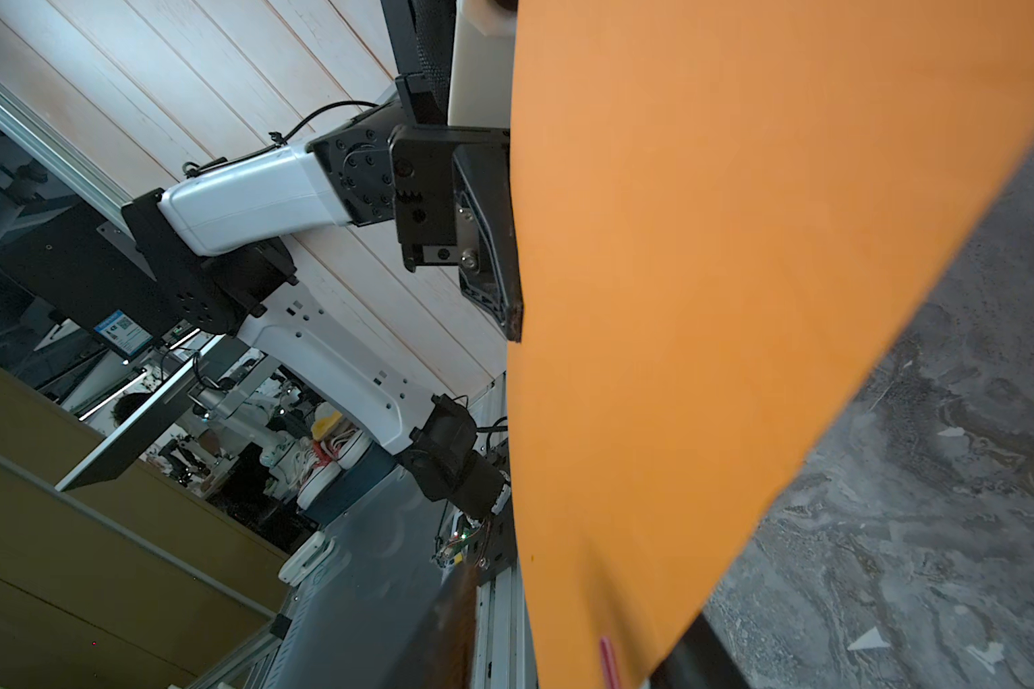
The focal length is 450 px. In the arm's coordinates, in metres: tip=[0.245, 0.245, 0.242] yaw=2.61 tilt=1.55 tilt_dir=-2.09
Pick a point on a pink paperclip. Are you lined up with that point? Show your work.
Pink paperclip: pixel (612, 673)
Going straight down, the gripper lands at: (599, 616)
Error right in the image ≈ 0.000 m
Error up in the image ≈ -0.009 m
Image right, in the arm's axes = (cos(yaw), sin(yaw)) = (cos(2.61), sin(2.61)) = (-0.862, 0.507)
Image up, in the arm's axes = (-sin(yaw), cos(yaw)) = (-0.507, -0.862)
Move = error right × image right + error up × image up = 0.000 × (-0.862, 0.507) + (-0.009) × (-0.507, -0.862) = (0.005, 0.008) m
Target = tip + move = (0.245, 0.245) + (0.005, 0.008) = (0.250, 0.253) m
Distance to move = √(0.005² + 0.008²) = 0.009 m
Lined up (within 0.02 m)? 0.009 < 0.02, so yes
